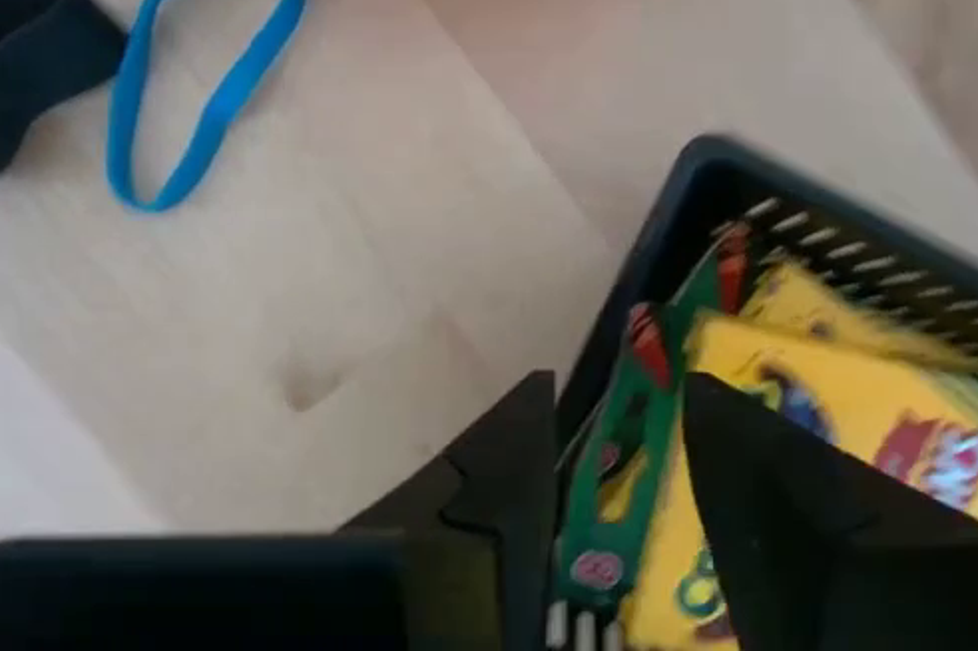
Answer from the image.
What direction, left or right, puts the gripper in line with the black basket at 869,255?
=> right
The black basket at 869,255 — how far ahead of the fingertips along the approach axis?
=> around 2.9 cm
